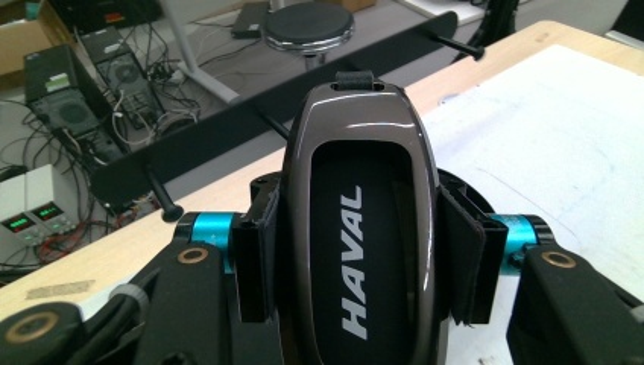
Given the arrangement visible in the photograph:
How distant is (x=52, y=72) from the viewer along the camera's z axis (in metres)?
1.197

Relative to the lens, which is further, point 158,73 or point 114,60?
point 158,73

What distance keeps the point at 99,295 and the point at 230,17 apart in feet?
7.692

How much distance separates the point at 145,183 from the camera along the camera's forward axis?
0.167 m

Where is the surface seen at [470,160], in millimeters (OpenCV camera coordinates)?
(179, -27, 398)

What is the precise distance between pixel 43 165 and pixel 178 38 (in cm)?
81.9

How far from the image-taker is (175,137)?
16.4cm

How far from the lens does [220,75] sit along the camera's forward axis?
180.3 cm

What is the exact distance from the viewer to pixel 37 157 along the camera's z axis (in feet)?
4.778

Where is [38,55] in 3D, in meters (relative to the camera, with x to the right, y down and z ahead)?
(-1.113, -0.499, 1.285)

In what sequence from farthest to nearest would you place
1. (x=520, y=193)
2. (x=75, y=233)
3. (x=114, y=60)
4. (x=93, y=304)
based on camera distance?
1. (x=114, y=60)
2. (x=75, y=233)
3. (x=520, y=193)
4. (x=93, y=304)

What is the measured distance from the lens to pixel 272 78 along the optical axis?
1.748 meters

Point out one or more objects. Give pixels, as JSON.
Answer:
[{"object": "thin black crossbar", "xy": [304, 99]}]

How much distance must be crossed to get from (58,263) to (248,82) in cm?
150.5

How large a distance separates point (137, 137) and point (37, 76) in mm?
399

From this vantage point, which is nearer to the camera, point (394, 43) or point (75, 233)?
point (394, 43)

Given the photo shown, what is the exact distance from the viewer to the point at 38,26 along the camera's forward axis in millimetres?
1665

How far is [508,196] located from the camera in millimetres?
359
